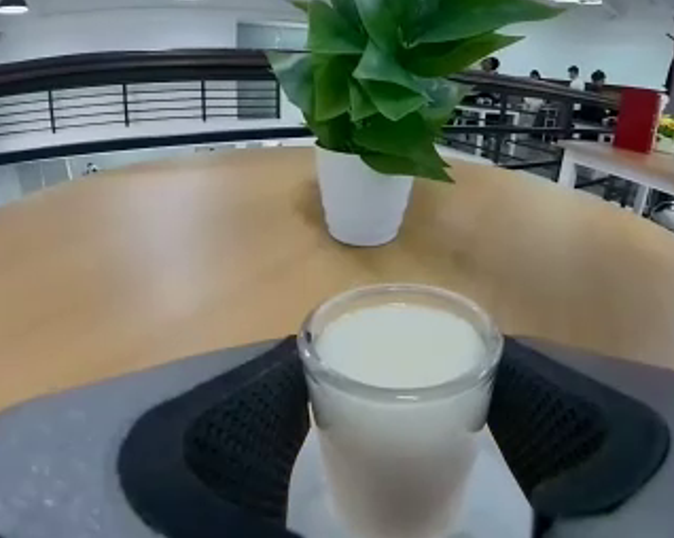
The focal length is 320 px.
Depth to the point at x=516, y=217, please.
0.385 m
Depth to the cup seen at x=399, y=418, please.
0.077 m
Depth to the point at x=329, y=257, please.
0.306 m
Depth to the point at x=560, y=130, please.
1.316 m
Depth to the point at x=157, y=32, please.
4.369 m
